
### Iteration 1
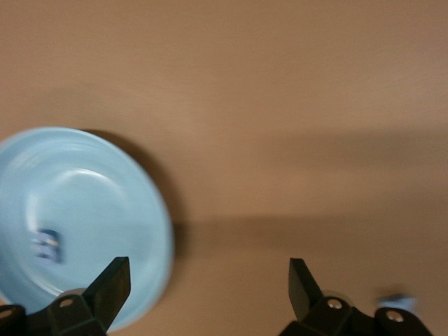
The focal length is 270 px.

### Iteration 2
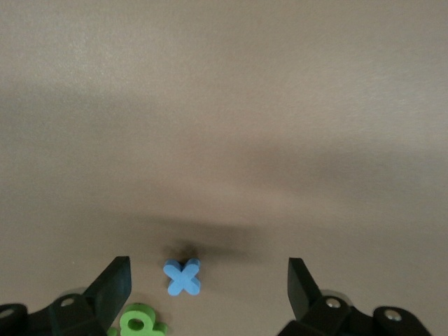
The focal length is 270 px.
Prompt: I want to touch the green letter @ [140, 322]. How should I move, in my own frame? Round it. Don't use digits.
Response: left by five centimetres, down by five centimetres, forward by three centimetres

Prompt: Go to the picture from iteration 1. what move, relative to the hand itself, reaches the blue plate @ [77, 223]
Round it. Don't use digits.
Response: left by fourteen centimetres, up by zero centimetres, forward by ten centimetres

